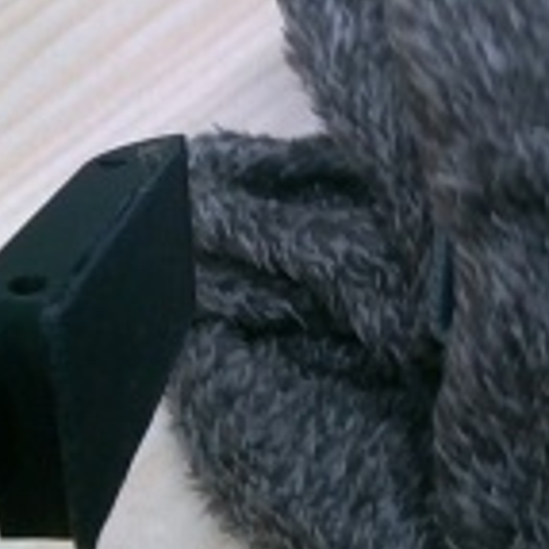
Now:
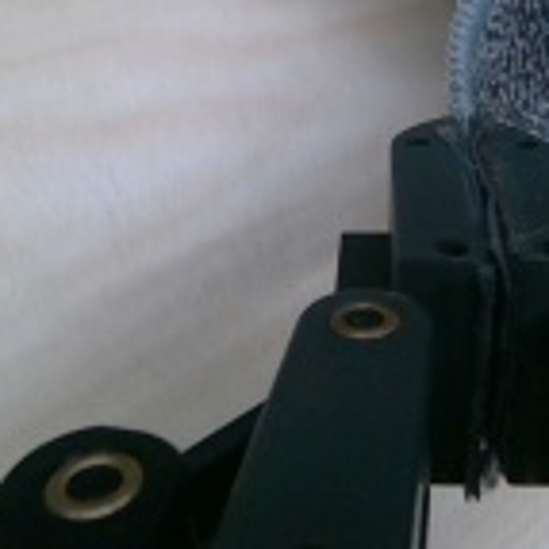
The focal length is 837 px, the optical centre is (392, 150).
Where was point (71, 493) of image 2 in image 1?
on the gripper
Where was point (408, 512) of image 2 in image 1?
on the gripper
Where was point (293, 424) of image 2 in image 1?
on the gripper
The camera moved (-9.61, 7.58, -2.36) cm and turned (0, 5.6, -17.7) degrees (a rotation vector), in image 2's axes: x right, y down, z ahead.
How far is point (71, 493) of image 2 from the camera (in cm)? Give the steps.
Match in image 1: it moves with the camera, so can't triangulate
Depth ≈ 5.9 cm
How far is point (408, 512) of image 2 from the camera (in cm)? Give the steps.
Match in image 1: it moves with the camera, so can't triangulate
Depth ≈ 5.3 cm
